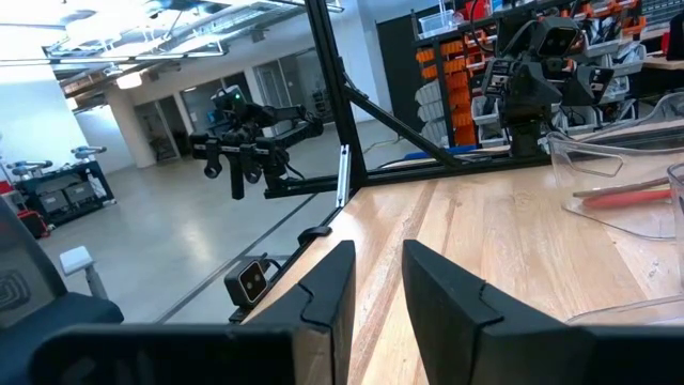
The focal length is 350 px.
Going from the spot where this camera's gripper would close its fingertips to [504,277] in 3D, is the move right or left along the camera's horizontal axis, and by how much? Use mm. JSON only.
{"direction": "right", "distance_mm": 170}

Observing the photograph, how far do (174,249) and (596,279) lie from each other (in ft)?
10.996

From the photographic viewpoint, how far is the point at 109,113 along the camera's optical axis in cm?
550.3

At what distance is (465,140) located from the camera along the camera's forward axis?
8.718 ft

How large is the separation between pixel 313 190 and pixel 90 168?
5838mm

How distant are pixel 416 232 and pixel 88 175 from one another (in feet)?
20.288

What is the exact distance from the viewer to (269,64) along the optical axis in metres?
5.431

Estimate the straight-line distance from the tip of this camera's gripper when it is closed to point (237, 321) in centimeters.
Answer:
37.2

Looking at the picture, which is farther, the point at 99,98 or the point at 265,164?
the point at 99,98

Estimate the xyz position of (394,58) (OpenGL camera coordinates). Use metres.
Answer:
(0.677, 1.789, -4.518)

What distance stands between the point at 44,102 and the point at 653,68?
680.3cm

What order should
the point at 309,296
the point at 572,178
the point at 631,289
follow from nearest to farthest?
the point at 309,296 < the point at 631,289 < the point at 572,178

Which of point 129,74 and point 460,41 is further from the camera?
point 129,74

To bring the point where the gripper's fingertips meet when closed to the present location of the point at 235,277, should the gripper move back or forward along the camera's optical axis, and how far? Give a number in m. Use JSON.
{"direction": "forward", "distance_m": 0.327}

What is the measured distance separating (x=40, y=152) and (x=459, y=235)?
6.276 metres

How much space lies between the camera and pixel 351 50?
511.1cm

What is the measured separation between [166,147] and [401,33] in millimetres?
4223

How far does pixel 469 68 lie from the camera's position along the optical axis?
7.603ft

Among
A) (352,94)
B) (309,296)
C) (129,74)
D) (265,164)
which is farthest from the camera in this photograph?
(129,74)

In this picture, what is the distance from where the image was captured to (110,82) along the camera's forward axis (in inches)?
213.92

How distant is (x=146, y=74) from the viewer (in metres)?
5.467

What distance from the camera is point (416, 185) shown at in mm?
740

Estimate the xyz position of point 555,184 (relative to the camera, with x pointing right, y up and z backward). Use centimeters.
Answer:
(35.4, 1.5, -56.8)

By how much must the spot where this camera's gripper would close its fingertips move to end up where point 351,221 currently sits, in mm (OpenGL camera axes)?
(3, -34, -533)

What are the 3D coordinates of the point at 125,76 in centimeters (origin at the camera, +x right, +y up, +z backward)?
(-344.4, 184.8, -534.3)

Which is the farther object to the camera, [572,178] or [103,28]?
[103,28]

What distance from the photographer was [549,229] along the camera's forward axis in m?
0.448
